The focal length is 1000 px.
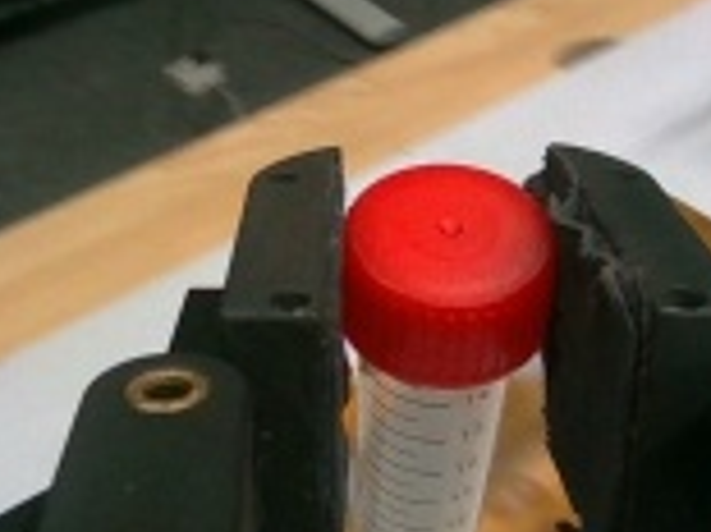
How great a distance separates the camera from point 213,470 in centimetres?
6.2

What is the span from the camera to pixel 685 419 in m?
0.07

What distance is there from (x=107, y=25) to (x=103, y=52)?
10.3 centimetres

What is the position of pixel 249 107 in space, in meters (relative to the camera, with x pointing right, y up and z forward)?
(-0.170, 0.256, 1.595)

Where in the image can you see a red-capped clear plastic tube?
(424,497)

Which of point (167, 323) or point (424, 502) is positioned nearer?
point (424, 502)

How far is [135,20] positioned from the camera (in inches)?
72.52

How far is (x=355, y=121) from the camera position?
51.7 cm

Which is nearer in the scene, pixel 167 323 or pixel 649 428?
pixel 649 428

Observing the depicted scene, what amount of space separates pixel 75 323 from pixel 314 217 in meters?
0.32

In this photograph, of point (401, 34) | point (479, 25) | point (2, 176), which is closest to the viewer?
point (479, 25)

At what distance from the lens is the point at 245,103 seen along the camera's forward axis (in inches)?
63.16

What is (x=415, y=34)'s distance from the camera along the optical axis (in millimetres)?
1736

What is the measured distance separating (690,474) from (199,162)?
0.44 m

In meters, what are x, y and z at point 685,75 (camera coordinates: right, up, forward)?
(0.165, 0.096, 0.495)

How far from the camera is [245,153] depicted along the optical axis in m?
0.50

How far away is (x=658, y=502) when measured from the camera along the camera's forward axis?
0.08 m

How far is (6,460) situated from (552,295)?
11.79 inches
